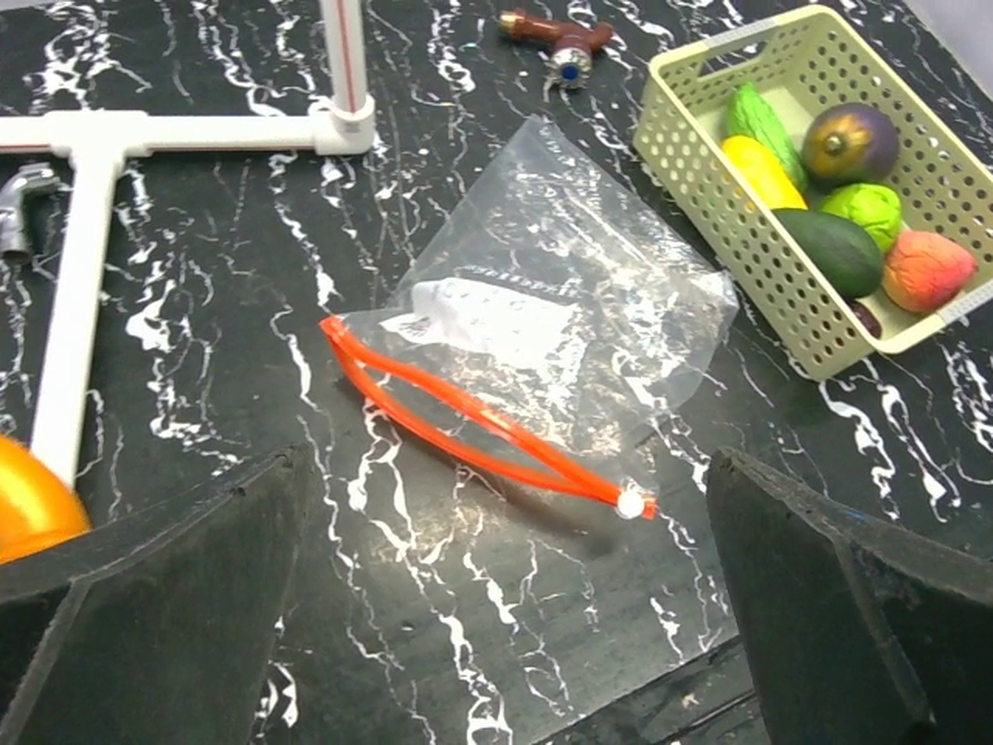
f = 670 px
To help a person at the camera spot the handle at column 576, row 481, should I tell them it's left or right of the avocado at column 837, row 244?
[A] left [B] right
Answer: [A]
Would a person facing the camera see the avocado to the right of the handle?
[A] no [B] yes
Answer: [A]
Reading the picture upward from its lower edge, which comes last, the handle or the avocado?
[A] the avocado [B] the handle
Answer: [A]
